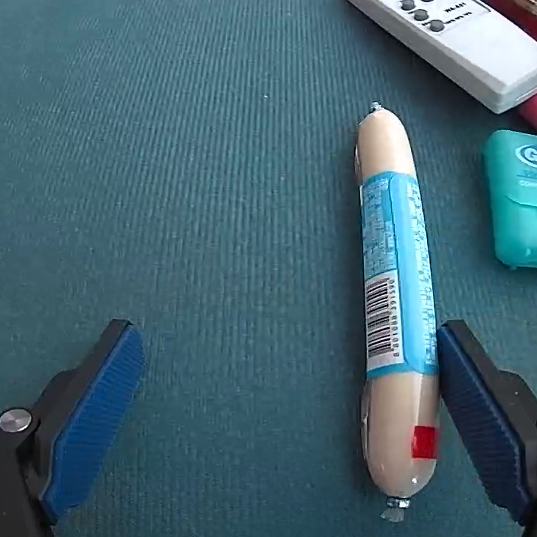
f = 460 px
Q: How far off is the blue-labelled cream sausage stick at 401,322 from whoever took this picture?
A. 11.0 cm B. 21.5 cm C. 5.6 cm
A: A
